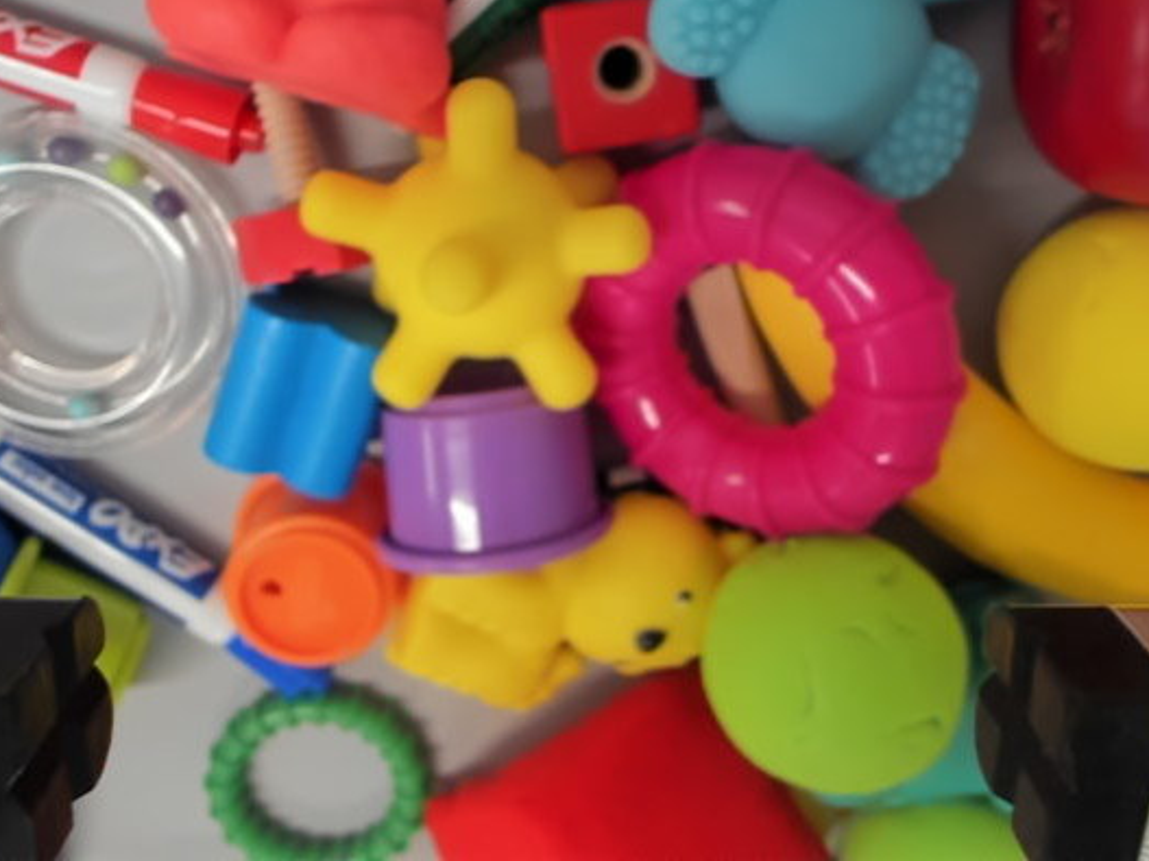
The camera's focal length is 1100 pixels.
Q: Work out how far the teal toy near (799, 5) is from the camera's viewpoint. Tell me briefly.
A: The camera is 22.6 cm from the teal toy near (799, 5).
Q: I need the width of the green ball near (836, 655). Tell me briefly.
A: Roughly 5.9 cm.
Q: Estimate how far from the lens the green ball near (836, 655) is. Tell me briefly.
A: 23.6 cm.
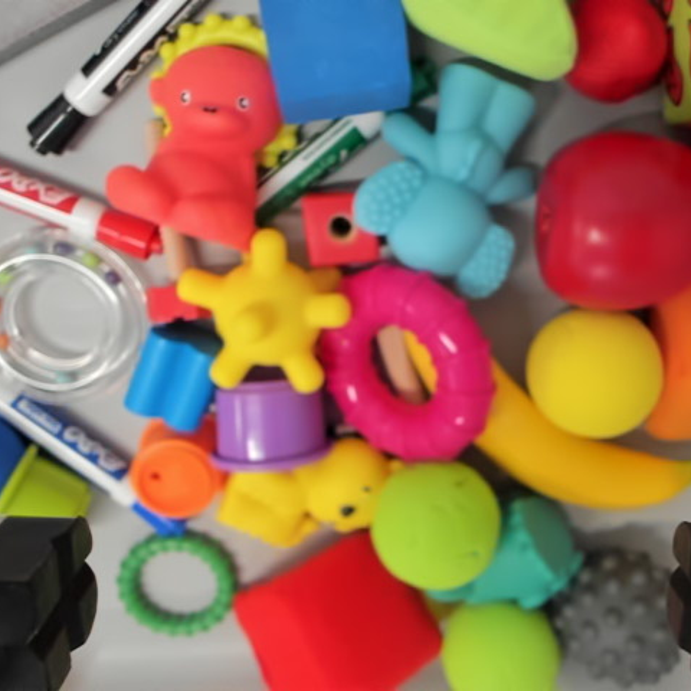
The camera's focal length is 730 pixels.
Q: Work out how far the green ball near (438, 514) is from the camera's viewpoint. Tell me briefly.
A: The camera is 32.0 cm from the green ball near (438, 514).
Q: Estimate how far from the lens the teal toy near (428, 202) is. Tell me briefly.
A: 30.9 cm.
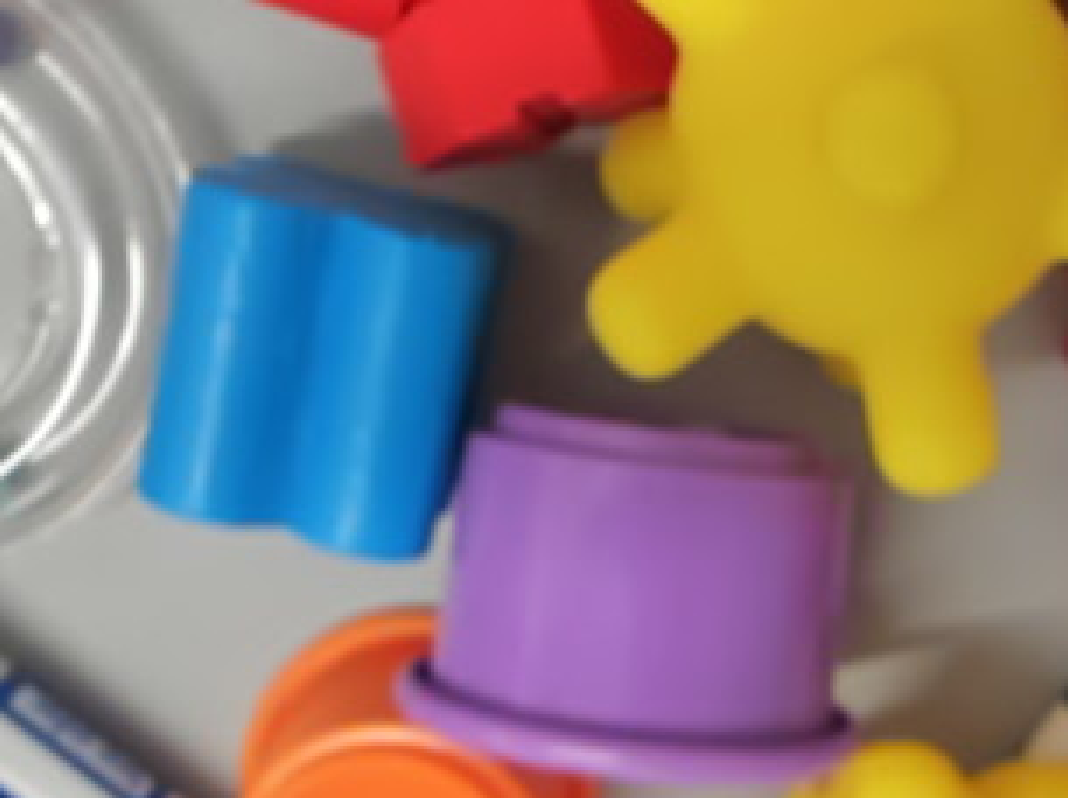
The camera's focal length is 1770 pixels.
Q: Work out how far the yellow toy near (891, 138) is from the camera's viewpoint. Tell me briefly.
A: The camera is 17.6 cm from the yellow toy near (891, 138).
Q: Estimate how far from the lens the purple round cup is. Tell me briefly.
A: 19.9 cm.
